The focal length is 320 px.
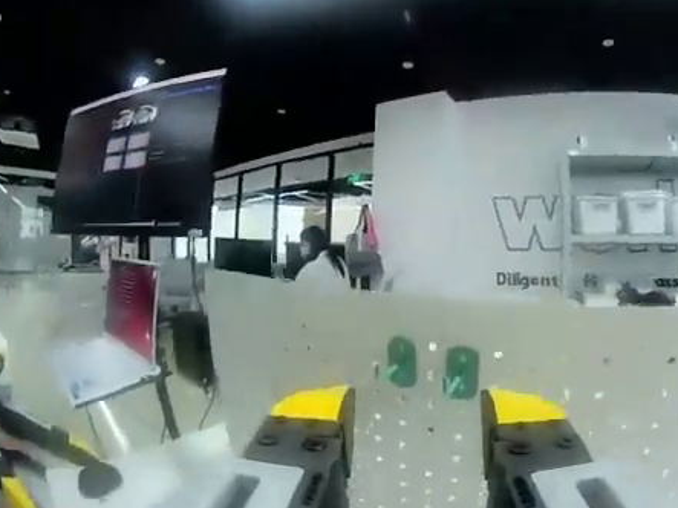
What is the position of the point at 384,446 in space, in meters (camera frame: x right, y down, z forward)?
(0.033, 0.180, 0.264)

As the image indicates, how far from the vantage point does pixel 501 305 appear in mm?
200

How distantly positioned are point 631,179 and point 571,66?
1038mm

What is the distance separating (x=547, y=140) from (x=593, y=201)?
3.053 feet

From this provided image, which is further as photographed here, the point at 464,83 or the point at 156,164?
the point at 464,83

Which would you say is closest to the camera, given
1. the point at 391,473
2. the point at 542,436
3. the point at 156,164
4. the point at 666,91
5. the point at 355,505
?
the point at 542,436

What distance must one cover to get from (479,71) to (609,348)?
2.75 metres

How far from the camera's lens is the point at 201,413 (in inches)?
78.83

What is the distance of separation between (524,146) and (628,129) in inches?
38.14

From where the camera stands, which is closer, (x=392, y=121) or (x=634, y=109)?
(x=634, y=109)

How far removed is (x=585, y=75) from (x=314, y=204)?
3.65 meters

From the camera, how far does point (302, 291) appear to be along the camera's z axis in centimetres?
31.8

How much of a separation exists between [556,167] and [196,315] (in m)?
3.23

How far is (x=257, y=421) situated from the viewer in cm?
39.1

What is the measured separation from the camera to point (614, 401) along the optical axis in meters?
0.14

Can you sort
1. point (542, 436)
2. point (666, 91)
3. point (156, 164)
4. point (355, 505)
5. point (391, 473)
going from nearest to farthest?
point (542, 436)
point (391, 473)
point (355, 505)
point (156, 164)
point (666, 91)

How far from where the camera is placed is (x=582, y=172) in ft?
6.03

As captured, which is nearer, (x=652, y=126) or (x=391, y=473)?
(x=391, y=473)

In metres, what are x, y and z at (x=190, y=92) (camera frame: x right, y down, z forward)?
(-0.347, -0.339, 0.598)

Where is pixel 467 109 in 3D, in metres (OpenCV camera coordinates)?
(1.139, -1.347, 2.605)

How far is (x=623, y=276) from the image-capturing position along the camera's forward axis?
5.639 feet

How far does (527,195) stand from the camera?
228.7cm

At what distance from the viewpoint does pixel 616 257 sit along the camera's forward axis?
175.9cm
